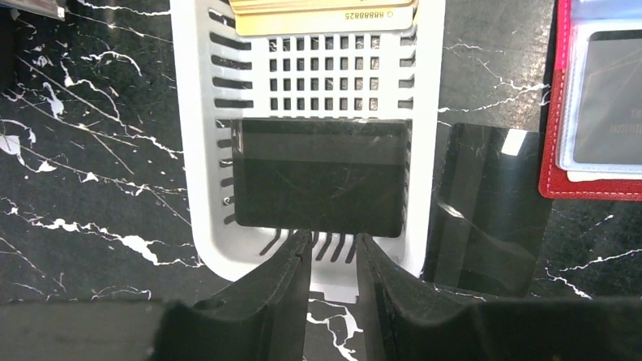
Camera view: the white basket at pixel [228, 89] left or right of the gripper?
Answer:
To center on the white basket at pixel [228, 89], the arm must translate left.
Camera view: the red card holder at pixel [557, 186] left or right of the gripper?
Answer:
To center on the red card holder at pixel [557, 186], the arm must translate right.
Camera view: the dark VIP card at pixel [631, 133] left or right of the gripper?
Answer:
To center on the dark VIP card at pixel [631, 133], the arm must translate right.
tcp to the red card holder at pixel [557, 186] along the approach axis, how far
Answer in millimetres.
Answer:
Looking down the gripper's axis, the fingertips are behind the red card holder at pixel [557, 186] by 27 mm.
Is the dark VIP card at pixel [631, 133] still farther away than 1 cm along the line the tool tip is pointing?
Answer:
yes
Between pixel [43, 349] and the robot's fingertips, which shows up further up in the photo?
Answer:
The robot's fingertips are further up in the photo.
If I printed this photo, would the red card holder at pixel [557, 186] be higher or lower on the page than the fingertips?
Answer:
The red card holder at pixel [557, 186] is higher in the photo.
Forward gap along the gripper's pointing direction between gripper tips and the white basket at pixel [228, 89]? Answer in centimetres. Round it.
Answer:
To be level with the white basket at pixel [228, 89], the gripper must still advance 7 cm.
